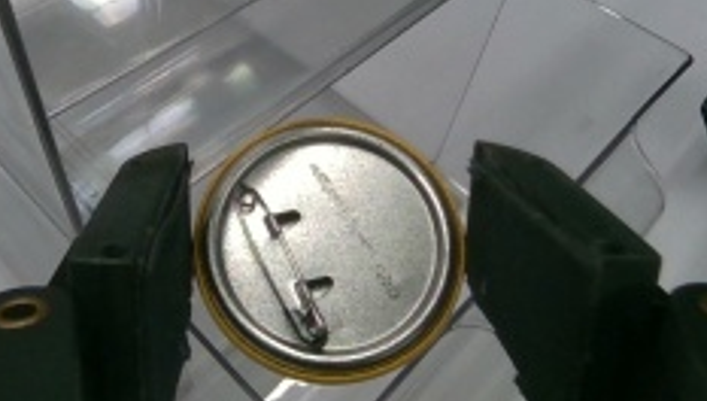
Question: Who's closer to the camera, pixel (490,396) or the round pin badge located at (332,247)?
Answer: The round pin badge located at (332,247).

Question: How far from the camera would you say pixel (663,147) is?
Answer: 306 mm.

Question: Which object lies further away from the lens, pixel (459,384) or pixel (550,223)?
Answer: Pixel (459,384).

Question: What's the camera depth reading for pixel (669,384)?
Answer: 71 mm.

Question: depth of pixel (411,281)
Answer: 92 mm.

